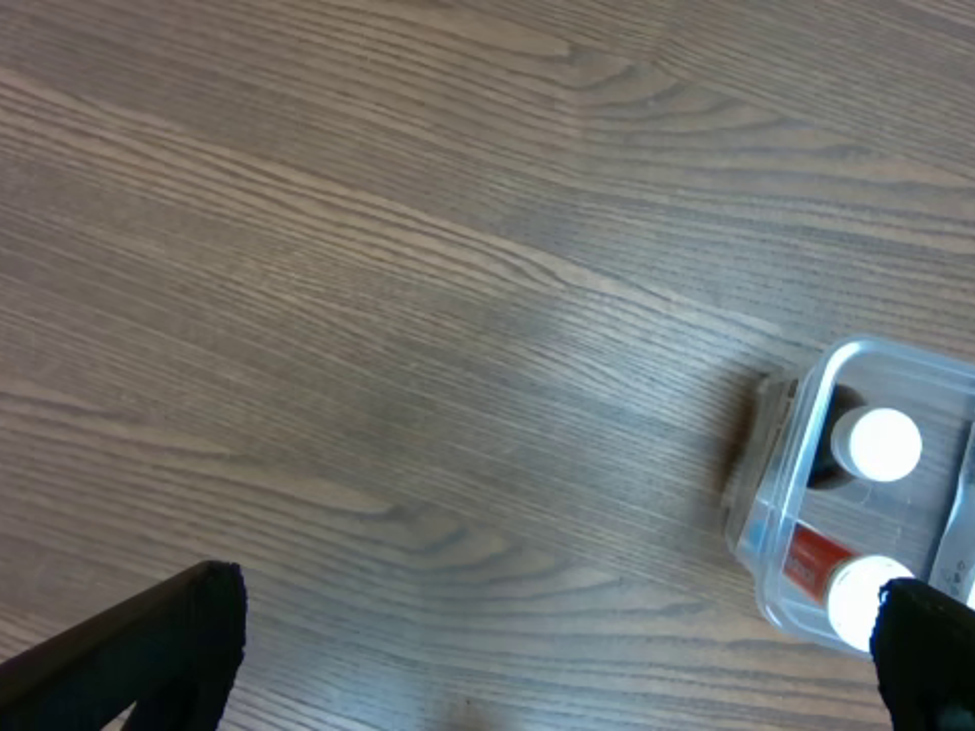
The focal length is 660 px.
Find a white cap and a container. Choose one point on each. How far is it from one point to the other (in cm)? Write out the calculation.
White cap: at (876, 445), depth ≈ 26.1 cm
Container: at (890, 518), depth ≈ 37.6 cm
Difference across the image ≈ 8.5 cm
Depth difference = 37.6 - 26.1 = 11.5 cm
Straight-line distance = sqrt(difference across the image^2 + depth difference^2) = sqrt(8.5^2 + 11.5^2) = 14.3 cm
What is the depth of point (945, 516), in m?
0.379
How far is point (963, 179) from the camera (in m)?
0.388
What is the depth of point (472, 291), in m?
0.373
